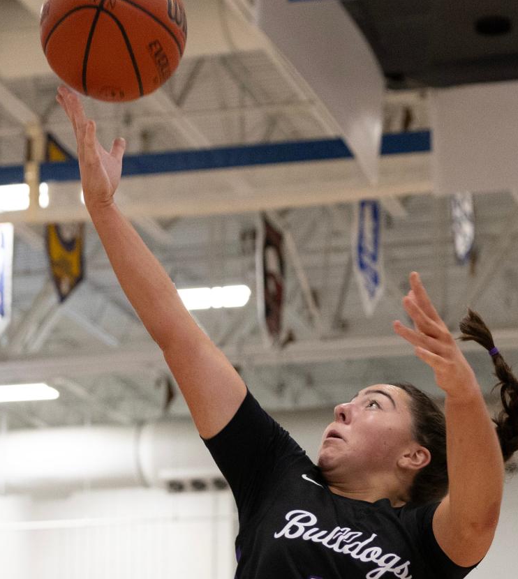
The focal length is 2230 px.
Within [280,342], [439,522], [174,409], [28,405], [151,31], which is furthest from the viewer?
[174,409]

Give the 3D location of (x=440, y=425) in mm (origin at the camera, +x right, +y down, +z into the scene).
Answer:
(346, 260, 4262)

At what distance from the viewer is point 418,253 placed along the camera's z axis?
26.2 meters

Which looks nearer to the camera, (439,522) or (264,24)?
(439,522)

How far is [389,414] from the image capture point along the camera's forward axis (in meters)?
4.14

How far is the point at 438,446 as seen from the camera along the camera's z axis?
4227 millimetres

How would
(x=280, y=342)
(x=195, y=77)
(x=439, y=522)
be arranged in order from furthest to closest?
1. (x=280, y=342)
2. (x=195, y=77)
3. (x=439, y=522)

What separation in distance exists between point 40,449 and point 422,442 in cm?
1844

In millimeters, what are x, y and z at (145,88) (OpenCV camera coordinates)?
(-309, -548, 6094)

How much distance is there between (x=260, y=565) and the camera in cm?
369

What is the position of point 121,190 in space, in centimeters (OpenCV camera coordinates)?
(-91, -66, 1476)

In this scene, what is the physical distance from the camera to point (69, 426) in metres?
22.8

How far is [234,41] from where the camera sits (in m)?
14.9

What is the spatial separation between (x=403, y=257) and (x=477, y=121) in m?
16.9

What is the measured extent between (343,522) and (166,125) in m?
16.8

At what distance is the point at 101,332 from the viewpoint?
30736 mm

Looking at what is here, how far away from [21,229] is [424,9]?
533 inches

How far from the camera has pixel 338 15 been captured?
30.6 feet

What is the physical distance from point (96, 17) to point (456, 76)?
3.82 meters

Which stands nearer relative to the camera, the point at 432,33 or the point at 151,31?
the point at 151,31

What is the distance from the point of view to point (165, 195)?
48.1 ft

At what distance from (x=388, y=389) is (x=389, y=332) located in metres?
18.4

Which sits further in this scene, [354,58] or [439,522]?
[354,58]
